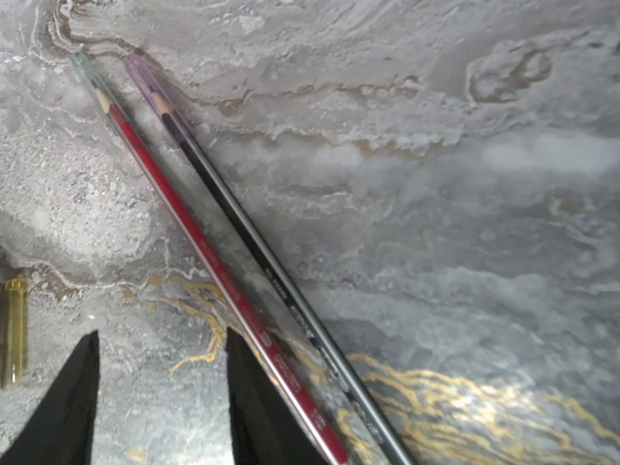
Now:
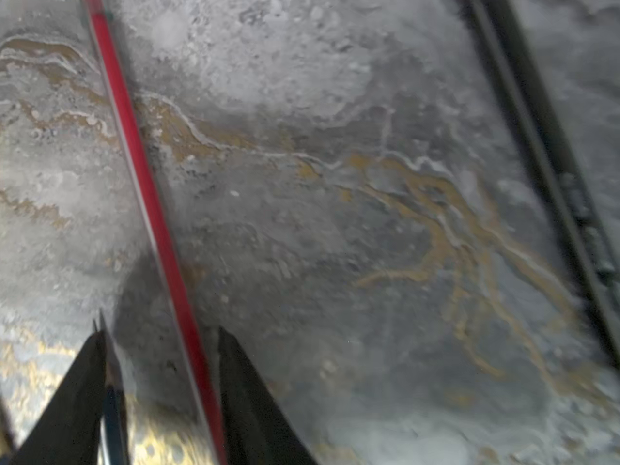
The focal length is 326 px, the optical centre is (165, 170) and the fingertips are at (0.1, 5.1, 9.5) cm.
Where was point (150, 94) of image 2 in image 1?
[38, 261]
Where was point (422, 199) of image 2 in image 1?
[199, 299]
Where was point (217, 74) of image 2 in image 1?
[68, 239]
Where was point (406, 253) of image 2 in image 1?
[198, 341]
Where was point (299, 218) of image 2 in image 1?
[129, 327]
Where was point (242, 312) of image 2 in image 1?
[110, 401]
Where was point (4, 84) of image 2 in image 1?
out of view
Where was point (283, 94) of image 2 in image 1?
[105, 244]
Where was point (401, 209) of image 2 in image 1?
[188, 309]
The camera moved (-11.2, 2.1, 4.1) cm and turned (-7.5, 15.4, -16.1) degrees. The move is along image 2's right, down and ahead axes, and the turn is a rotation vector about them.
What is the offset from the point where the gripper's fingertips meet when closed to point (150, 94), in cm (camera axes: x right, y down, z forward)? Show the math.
Same point in image 1: (38, 261)
Lens distortion: small
With the camera's turn undone = (38, 261) rotated by (7.5, -15.4, 16.1) degrees = (-91, 171)
Disparity in x = -91 - 150 = -241 px
Pixels from centre = -91 - 165 = -256 px
Depth = (focal length * move right - pixels from centre * move ahead) / disparity = (326 * (-11.2) - (-256) * 4.1) / (-241) = (-3651.2 - (-1049.6)) / (-241) = -2601.6 / (-241) = 10.8 cm
Right of the camera ≈ -0.5 cm
Down from the camera ≈ -2.3 cm
From the fingertips = (right, down, depth) - fingertips = (-0.5, -2.3, 10.8) - (0.1, 5.1, 9.5) = (-0.6, -7.4, 1.3) cm
Between the fingers? no
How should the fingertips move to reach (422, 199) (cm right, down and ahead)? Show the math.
Same point in image 1: (199, 299)
Lens distortion: small
With the camera's turn undone = (199, 299) rotated by (7.5, -15.4, 16.1) degrees = (81, 246)
Disparity in x = 81 - 422 = -341 px
Pixels from centre = 81 - 165 = -84 px
Depth = (focal length * move right - pixels from centre * move ahead) / disparity = (326 * (-11.2) - (-84) * 4.1) / (-341) = (-3651.2 - (-344.4)) / (-341) = -3306.8 / (-341) = 9.7 cm
Right of the camera = (x - centre x) * depth / focal length = (422 - 165) * 9.7 / 326 = 7.6 cm
Down from the camera = (y - centre y) * depth / focal length = (199 - 170) * 9.7 / 326 = 0.9 cm
From the fingertips = (right, down, depth) - fingertips = (7.6, 0.9, 9.7) - (0.1, 5.1, 9.5) = (7.5, -4.2, 0.2) cm
Between the fingers? no
